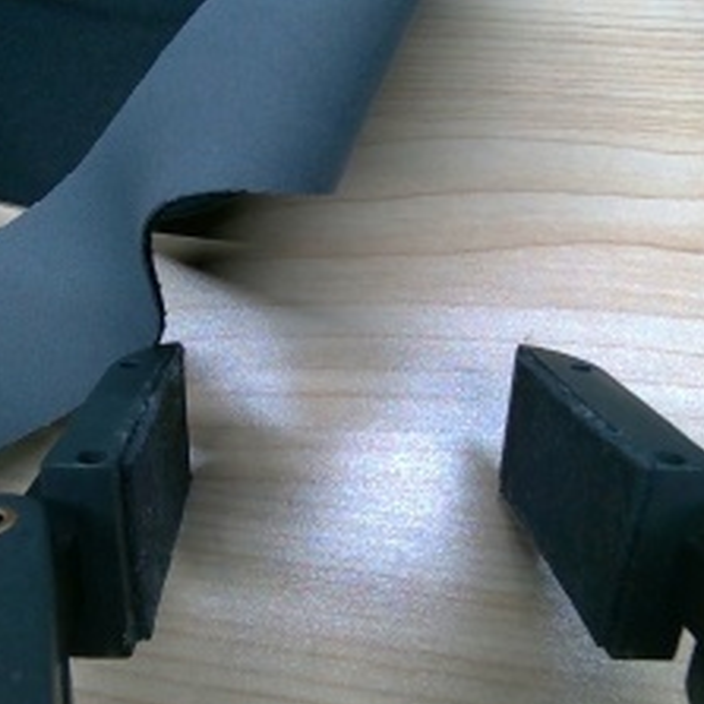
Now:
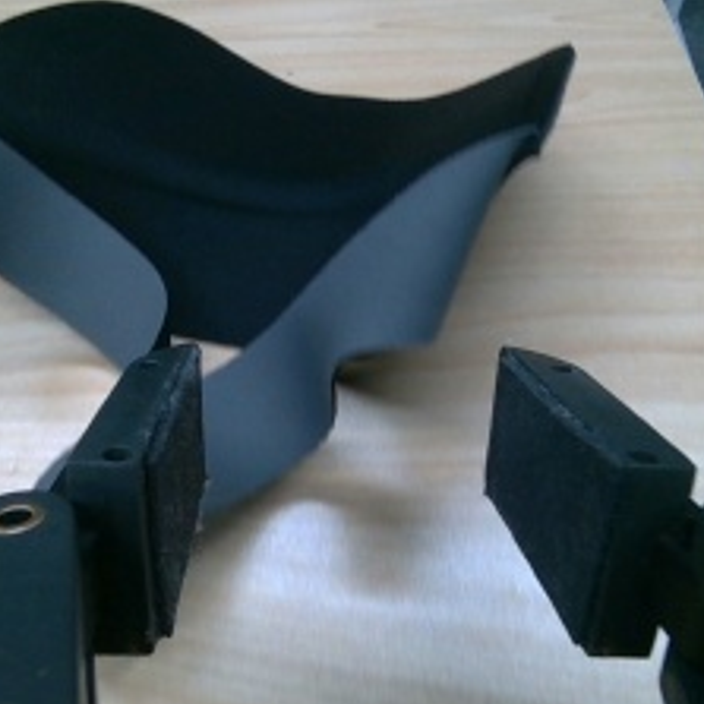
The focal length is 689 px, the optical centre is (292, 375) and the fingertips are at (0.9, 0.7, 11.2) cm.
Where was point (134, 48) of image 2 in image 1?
out of view
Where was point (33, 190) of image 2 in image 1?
out of view
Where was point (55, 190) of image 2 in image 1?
out of view
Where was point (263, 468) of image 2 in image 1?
[67, 389]
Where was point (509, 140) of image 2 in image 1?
out of view
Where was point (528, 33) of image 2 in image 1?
out of view
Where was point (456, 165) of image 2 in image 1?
out of view
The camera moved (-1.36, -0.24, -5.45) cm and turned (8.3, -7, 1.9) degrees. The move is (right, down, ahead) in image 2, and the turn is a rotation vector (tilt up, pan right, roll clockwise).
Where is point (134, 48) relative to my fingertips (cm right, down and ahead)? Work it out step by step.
Match in image 1: out of view, so can't triangulate
Depth by eye ≈ 23.9 cm
Right of the camera = (x − centre x) × depth / focal length = (134 − 292) × 23.9 / 689 = -5.5 cm
Down from the camera = (y − centre y) × depth / focal length = (48 − 375) × 23.9 / 689 = -11.3 cm
Offset = (right, down, depth) − fingertips = (-5.5, -11.3, 23.9) − (0.9, 0.7, 11.2) = (-6.4, -12.0, 12.7) cm
Would the fingertips close on that exact spot? no
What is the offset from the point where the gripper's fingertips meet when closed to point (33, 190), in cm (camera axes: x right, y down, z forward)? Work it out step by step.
Match in image 1: out of view, so can't triangulate
Depth by eye ≈ 18.8 cm
Right of the camera = (x − centre x) × depth / focal length = (33 − 292) × 18.8 / 689 = -7.1 cm
Down from the camera = (y − centre y) × depth / focal length = (190 − 375) × 18.8 / 689 = -5.0 cm
Offset = (right, down, depth) − fingertips = (-7.1, -5.0, 18.8) − (0.9, 0.7, 11.2) = (-8.0, -5.7, 7.6) cm
Would the fingertips close on that exact spot? no
